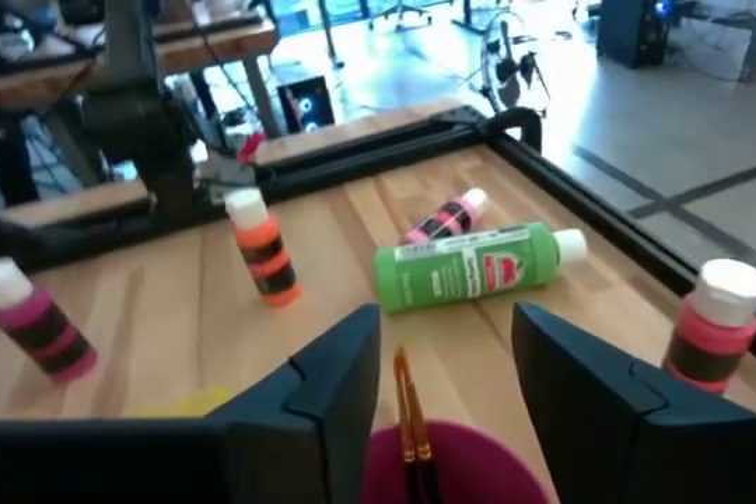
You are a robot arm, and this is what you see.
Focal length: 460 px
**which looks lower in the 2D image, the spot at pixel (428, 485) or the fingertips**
The spot at pixel (428, 485)

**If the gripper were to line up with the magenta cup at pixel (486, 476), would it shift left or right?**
Right

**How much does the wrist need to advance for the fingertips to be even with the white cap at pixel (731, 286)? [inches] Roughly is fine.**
4 inches

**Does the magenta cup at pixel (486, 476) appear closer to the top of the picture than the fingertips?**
No

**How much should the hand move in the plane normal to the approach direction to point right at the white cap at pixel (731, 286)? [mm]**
Right by 138 millimetres / down by 35 millimetres

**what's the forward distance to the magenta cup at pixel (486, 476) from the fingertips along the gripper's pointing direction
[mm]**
8 millimetres

